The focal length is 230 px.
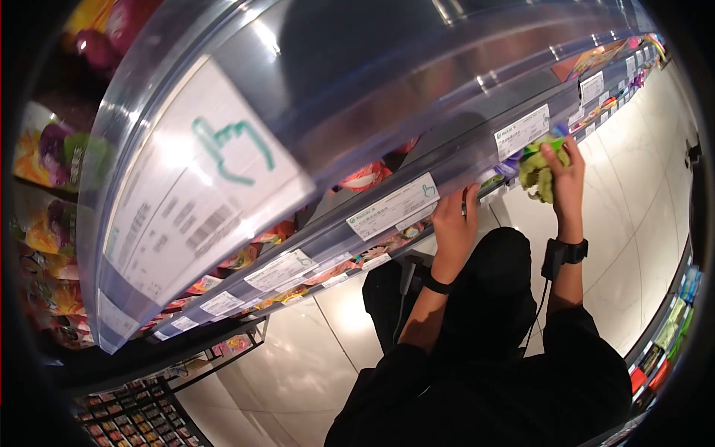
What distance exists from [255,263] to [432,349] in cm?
36.9

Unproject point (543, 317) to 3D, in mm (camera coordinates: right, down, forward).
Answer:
(382, 218, 333)

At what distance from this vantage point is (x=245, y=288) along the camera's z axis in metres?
0.279

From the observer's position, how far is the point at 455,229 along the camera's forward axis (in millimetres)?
320

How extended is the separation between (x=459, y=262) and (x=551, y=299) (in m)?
0.231

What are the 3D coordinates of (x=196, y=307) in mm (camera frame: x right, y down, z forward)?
(-289, 161, 295)

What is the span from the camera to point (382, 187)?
224 millimetres

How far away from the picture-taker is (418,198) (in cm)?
23.4

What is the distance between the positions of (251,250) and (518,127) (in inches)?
13.35

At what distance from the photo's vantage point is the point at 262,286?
0.912 ft

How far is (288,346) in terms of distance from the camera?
950 mm

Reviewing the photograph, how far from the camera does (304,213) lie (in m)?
0.245

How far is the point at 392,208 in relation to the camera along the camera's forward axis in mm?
236

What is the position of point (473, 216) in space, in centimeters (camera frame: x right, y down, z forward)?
(17.4, 0.2, 33.2)

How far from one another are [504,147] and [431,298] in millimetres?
283

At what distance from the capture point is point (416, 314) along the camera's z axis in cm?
40.0

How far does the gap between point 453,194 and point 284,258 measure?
0.802 feet
